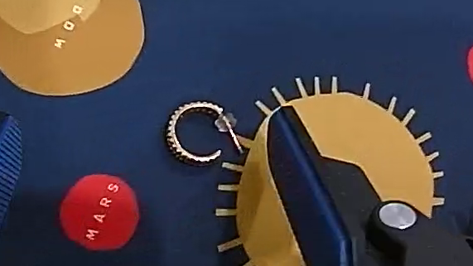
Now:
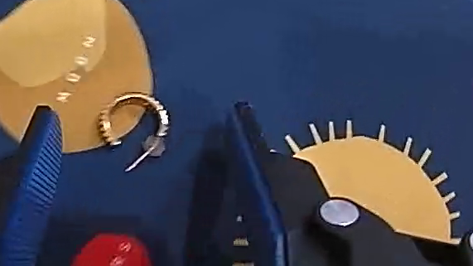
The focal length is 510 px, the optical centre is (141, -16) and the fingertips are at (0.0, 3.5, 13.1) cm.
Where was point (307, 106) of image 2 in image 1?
[293, 60]
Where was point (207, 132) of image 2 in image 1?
[195, 79]
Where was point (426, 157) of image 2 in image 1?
[410, 117]
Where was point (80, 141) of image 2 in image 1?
[74, 85]
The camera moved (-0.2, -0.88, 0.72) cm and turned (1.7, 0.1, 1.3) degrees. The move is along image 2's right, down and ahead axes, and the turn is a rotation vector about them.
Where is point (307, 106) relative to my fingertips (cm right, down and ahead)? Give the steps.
Same point in image 1: (293, 60)
Lens distortion: too large to triangulate
Depth by eye: about 13.9 cm
Right of the camera: about 4.8 cm
Down from the camera: about 3.5 cm
From the fingertips = (right, down, depth) - fingertips = (4.8, 3.5, 13.9) - (0.0, 3.5, 13.1) = (4.8, 0.0, 0.8) cm
Between the fingers? maybe
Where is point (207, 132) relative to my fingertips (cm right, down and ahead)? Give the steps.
Same point in image 1: (195, 79)
Lens distortion: too large to triangulate
Depth by eye: about 13.2 cm
Right of the camera: about 1.8 cm
Down from the camera: about 4.0 cm
From the fingertips = (right, down, depth) - fingertips = (1.8, 4.0, 13.2) - (0.0, 3.5, 13.1) = (1.8, 0.5, 0.1) cm
Between the fingers? yes
